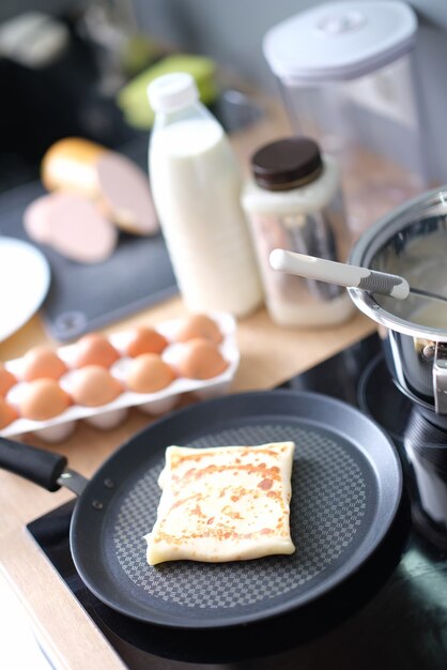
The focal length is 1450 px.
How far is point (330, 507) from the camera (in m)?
1.151
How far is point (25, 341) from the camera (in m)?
1.460
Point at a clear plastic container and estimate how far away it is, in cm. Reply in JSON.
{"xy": [299, 227], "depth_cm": 130.9}
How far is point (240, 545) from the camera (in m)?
1.114
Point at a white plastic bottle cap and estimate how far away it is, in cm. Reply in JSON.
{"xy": [172, 91], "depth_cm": 130.3}
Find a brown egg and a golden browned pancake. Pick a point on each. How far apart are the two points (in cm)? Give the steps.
Brown egg: at (201, 360), depth ~ 127.8 cm
Golden browned pancake: at (224, 504), depth ~ 114.7 cm
Difference in the image plane ~ 11.4 cm
Depth difference = 127.8 - 114.7 = 13.1 cm
Distance = sqrt(difference in the image plane**2 + depth difference**2) = sqrt(11.4**2 + 13.1**2) = 17.4 cm
